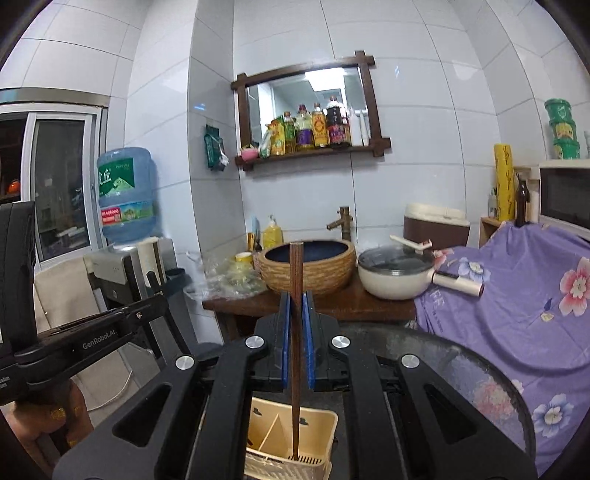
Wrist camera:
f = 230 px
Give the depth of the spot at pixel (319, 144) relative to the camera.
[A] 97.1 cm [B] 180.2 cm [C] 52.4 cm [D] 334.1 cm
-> A
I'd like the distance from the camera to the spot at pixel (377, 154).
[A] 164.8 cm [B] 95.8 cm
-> B
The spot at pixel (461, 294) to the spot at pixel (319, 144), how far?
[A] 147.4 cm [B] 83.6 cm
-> B
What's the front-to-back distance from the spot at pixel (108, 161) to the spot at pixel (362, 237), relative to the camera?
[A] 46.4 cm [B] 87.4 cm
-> A
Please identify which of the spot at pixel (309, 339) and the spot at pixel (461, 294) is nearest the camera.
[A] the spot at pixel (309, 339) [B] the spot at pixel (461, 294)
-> A
